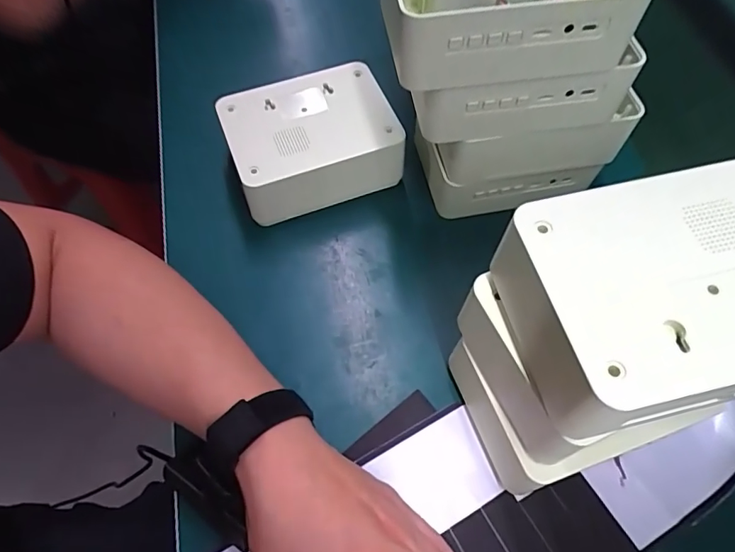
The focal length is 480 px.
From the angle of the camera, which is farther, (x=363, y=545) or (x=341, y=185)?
(x=341, y=185)

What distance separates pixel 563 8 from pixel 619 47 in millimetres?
55

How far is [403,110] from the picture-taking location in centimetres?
44.5

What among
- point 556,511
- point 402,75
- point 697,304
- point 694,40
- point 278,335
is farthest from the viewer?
point 694,40

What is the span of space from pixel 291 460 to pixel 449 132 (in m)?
0.232

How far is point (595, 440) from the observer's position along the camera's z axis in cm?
27.8

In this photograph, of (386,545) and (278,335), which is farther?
(278,335)

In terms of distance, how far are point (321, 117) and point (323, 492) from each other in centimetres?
28.9

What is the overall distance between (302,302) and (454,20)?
22.6cm

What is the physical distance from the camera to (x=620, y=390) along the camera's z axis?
0.619 feet

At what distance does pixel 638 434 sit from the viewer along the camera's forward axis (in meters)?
0.280

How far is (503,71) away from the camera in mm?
290

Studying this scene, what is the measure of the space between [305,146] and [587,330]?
26.7 centimetres

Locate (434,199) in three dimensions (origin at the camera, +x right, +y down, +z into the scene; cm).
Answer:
(6.1, -7.0, 44.0)

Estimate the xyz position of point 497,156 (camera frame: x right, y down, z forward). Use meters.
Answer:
(0.097, -0.089, 0.361)

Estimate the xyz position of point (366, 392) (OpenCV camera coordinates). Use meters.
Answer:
(-0.001, 0.086, 0.356)

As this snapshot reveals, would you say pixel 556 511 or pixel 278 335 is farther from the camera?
pixel 278 335

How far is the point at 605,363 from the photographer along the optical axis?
0.636ft

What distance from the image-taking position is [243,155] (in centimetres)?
38.0

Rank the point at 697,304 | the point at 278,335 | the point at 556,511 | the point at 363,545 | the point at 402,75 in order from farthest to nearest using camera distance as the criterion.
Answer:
1. the point at 278,335
2. the point at 556,511
3. the point at 402,75
4. the point at 363,545
5. the point at 697,304

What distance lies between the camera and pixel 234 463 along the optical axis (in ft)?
0.896

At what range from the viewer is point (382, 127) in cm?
39.7

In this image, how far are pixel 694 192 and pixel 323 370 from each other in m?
0.255
